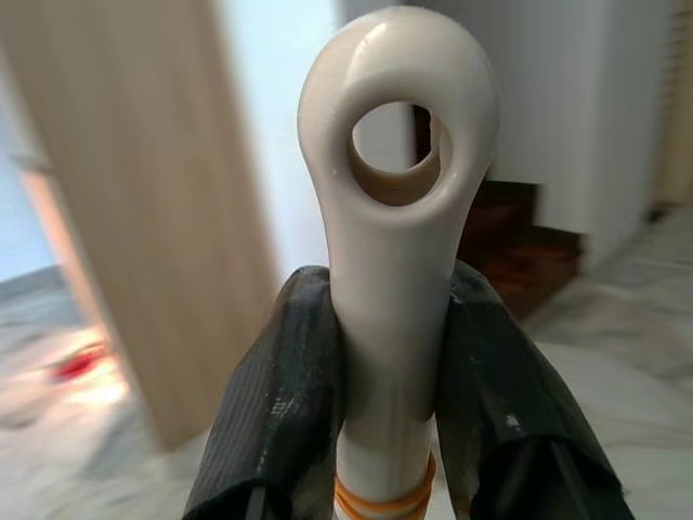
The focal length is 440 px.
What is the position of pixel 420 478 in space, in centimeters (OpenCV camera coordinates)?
(1.5, 4.8, 9.4)

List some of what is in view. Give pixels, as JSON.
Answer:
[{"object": "broom", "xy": [394, 206]}]

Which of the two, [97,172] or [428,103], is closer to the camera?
[428,103]

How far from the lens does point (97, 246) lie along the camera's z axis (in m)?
0.945

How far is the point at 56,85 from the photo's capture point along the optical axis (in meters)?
0.876

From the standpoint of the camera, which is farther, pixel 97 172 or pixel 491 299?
pixel 97 172

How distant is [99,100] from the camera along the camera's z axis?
2.975ft

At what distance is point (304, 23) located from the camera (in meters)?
0.819

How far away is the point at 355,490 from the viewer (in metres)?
0.092

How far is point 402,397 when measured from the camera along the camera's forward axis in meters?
0.077

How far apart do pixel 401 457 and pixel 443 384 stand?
2.2 cm

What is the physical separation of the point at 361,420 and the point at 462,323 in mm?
28

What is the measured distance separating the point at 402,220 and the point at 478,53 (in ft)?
0.083

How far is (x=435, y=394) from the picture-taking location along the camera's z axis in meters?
0.082

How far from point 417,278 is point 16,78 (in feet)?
3.530

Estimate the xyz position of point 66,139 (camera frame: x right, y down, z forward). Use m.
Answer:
(-0.576, -0.238, 0.888)

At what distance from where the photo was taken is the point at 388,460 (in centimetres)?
8.7

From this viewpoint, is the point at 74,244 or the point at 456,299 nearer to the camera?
the point at 456,299
